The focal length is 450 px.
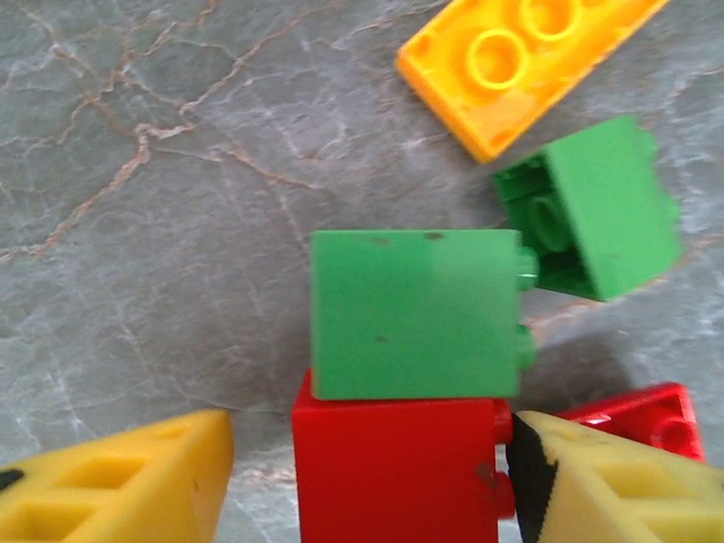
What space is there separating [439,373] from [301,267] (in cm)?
4.7

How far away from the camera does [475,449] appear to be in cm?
8.1

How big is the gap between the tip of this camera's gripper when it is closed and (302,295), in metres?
0.038

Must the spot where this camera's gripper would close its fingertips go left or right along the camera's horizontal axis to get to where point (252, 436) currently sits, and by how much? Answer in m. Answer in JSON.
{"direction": "left", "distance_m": 0.028}

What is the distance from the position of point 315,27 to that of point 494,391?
0.094 metres

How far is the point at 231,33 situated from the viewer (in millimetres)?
109

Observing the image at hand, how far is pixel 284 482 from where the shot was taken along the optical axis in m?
0.116

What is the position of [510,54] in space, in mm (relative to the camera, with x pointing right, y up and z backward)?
(35, 49, -99)

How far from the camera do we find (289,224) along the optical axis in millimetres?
112

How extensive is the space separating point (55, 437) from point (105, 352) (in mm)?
26

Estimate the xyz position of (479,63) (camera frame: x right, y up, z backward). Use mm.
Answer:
(28, 48, -102)

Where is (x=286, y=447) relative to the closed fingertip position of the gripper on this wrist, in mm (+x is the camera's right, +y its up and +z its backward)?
(-19, -11, -22)

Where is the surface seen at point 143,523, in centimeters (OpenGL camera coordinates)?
(-3.0, -3.6, -6.3)

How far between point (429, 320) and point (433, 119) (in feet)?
0.182

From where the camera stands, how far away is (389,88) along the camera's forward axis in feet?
0.363

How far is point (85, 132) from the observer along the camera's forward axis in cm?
11.0

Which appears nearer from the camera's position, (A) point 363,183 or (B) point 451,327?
(B) point 451,327

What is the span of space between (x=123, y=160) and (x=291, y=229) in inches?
1.78

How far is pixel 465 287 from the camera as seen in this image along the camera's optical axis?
0.082 meters

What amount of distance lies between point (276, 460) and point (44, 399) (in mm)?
62

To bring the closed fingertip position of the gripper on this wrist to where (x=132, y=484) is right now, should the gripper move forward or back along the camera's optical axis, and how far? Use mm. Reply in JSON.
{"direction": "back", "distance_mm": 29}

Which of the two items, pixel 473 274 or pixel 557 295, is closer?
pixel 473 274

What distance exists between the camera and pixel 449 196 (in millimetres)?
112

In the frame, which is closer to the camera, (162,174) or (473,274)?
(473,274)

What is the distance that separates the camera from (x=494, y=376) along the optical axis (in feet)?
0.271
